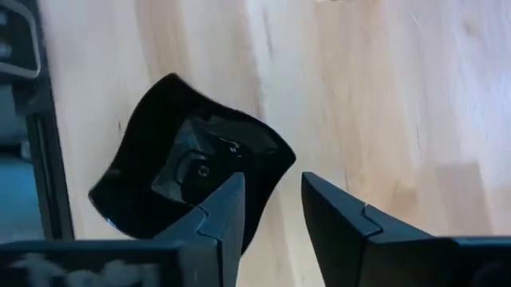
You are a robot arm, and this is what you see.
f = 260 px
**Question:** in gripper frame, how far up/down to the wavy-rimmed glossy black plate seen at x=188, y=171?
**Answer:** 2.1 cm down

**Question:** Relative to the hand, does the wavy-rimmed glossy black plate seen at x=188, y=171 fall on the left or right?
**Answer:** Left

